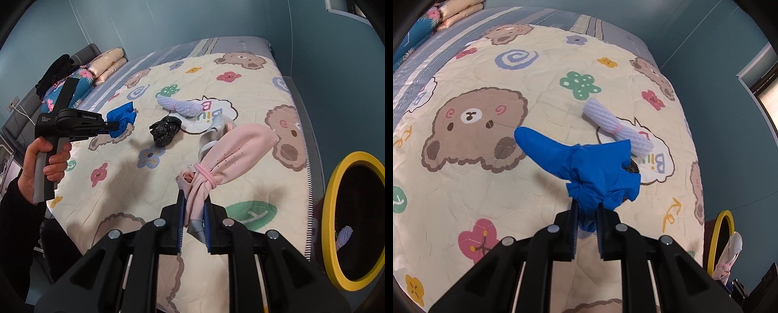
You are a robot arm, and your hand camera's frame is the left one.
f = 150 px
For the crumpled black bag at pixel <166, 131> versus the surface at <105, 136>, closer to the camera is the crumpled black bag at pixel <166, 131>.
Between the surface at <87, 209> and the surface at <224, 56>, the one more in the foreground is the surface at <87, 209>.
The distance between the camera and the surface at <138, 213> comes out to 25.6 centimeters.
